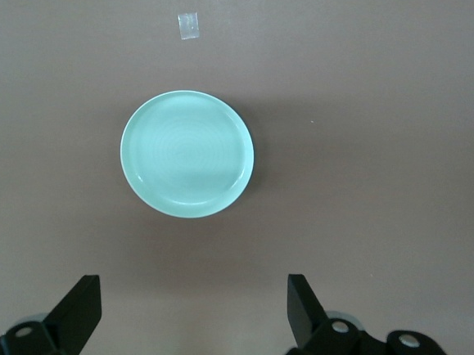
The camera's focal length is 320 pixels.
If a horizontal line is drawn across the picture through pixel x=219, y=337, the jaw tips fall above it.
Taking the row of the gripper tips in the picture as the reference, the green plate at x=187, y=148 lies above it.
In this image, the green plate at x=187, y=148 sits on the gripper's left.
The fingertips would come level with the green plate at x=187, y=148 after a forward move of 29.2 cm.
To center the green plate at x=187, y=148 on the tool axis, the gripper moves 2.8 cm to the left and 5.6 cm up.
